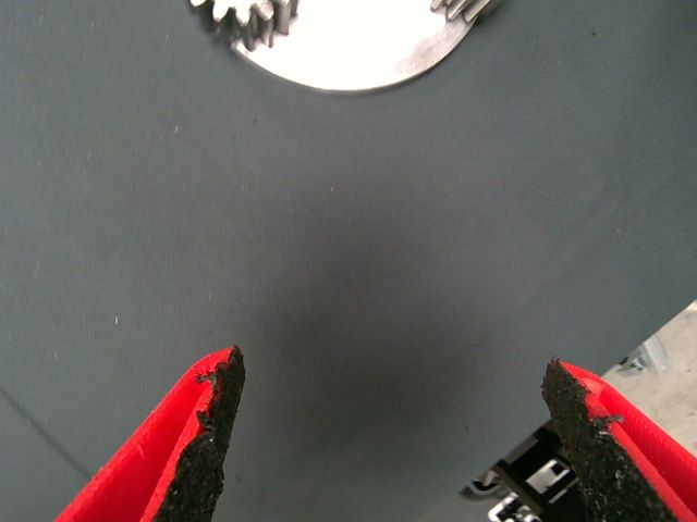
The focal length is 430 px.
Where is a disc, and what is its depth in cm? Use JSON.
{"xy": [349, 49], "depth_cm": 17.3}
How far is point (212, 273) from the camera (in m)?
0.177
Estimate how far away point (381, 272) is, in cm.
19.3
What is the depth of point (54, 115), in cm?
16.0
